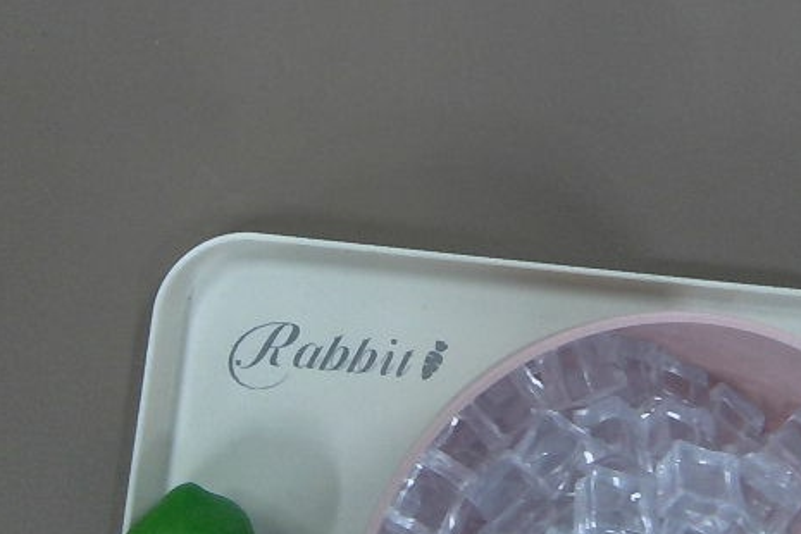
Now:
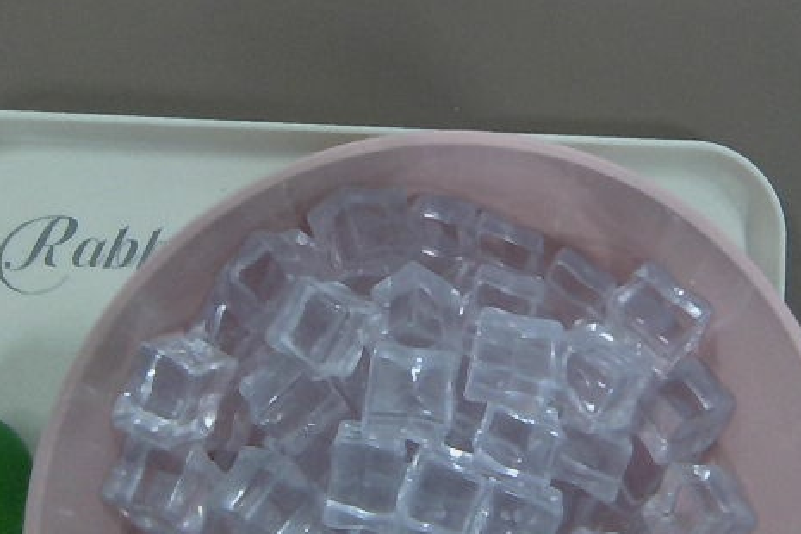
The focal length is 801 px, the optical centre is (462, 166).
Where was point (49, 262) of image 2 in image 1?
[273, 362]
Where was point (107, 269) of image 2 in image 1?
[322, 371]
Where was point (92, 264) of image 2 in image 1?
[309, 366]
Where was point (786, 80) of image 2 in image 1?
out of view
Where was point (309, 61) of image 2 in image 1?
[498, 202]
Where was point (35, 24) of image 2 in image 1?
[273, 159]
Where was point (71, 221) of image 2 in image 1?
[294, 327]
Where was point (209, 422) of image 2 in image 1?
[452, 524]
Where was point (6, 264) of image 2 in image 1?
[236, 362]
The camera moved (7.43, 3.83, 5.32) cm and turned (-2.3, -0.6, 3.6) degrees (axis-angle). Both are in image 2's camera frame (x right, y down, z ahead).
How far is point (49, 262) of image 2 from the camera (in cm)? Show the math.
Same point in image 1: (273, 362)
Lens distortion: small
With the camera's turn undone = (273, 362) rotated by (2.3, 0.6, -3.6) degrees = (295, 339)
Disparity in x = 295 - 49 = 246 px
Pixels from centre = 295 - 462 = -167 px
Depth = (focal length * move right - pixels from centre * move ahead) / disparity = (801 * 7.43 - (-167) * 5.32) / 246 = (5951.43 - (-888.44)) / 246 = 6839.87 / 246 = 27.8 cm
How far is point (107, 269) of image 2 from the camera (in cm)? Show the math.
Same point in image 1: (322, 371)
Lens distortion: small
With the camera's turn undone = (322, 371) rotated by (2.3, 0.6, -3.6) degrees = (344, 345)
Disparity in x = 344 - 107 = 237 px
Pixels from centre = 344 - 462 = -118 px
Depth = (focal length * move right - pixels from centre * move ahead) / disparity = (801 * 7.43 - (-118) * 5.32) / 237 = (5951.43 - (-627.76)) / 237 = 6579.19 / 237 = 27.8 cm
